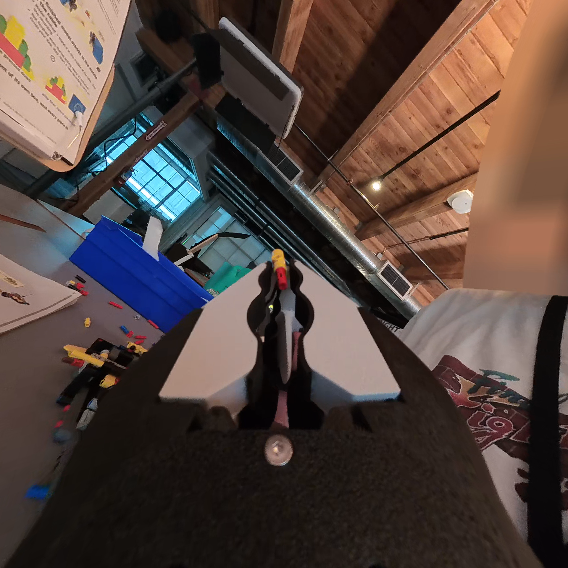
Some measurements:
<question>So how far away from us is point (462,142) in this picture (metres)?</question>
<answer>2.426</answer>
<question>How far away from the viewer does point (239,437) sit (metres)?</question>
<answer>0.052</answer>
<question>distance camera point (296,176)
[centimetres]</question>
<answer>365.5</answer>
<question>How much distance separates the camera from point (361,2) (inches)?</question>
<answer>82.3</answer>
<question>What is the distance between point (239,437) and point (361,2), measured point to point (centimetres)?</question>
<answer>330.5</answer>
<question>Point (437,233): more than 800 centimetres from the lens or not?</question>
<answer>No.</answer>
